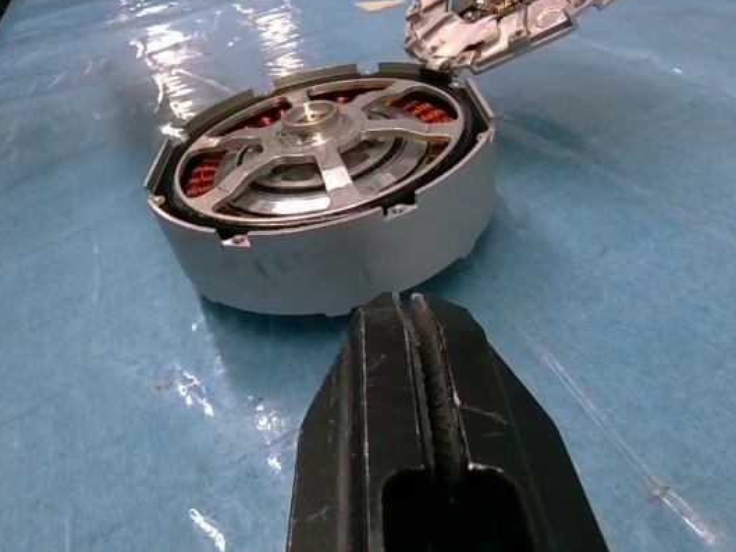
Question: How far are the surface at (434, 46) and the surface at (52, 203) from each other?
1) 13.5 inches 2) 6.2 inches 3) 9.2 inches 4) 19.8 inches
Answer: 2)

Question: the depth at the surface at (541, 313)?
1) 5.0 inches 2) 8.5 inches 3) 14.7 inches
Answer: 1)

Question: What's the camera depth reading for the surface at (361, 328)?
1) 3.2 inches 2) 5.3 inches
Answer: 1)

Question: What distance separates the surface at (541, 313) from the surface at (706, 200)?
1) 2.4 inches 2) 1.2 inches
Answer: 1)

